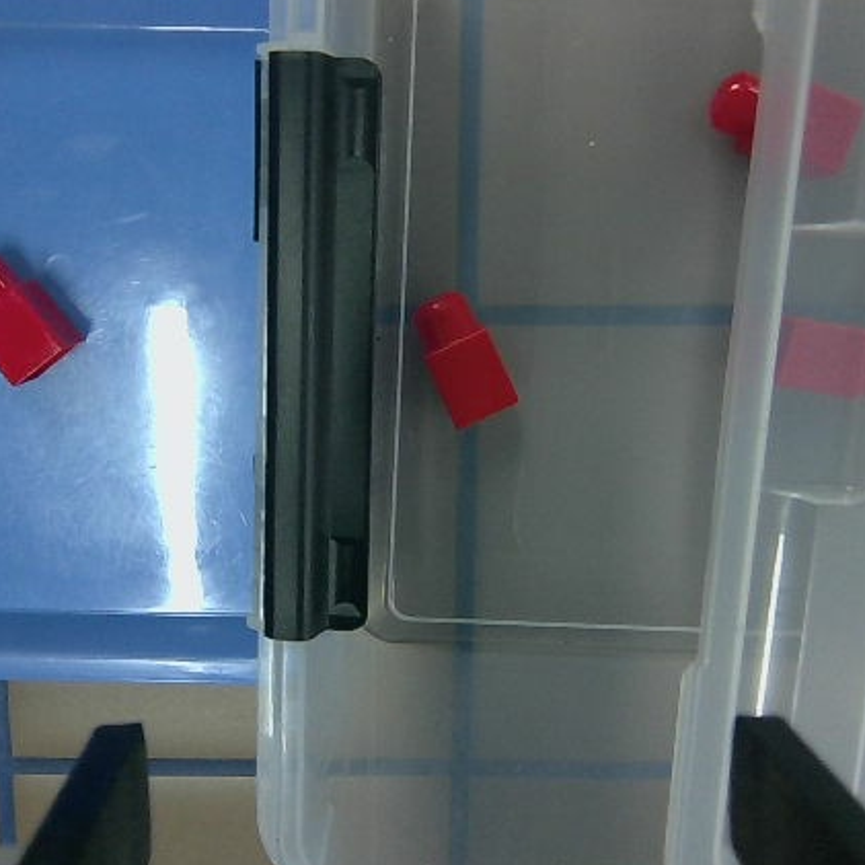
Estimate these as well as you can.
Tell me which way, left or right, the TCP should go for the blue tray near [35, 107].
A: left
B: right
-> A
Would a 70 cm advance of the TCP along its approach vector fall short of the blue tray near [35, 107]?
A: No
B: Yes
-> A
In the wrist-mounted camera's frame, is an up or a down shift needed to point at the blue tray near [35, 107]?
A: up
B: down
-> A
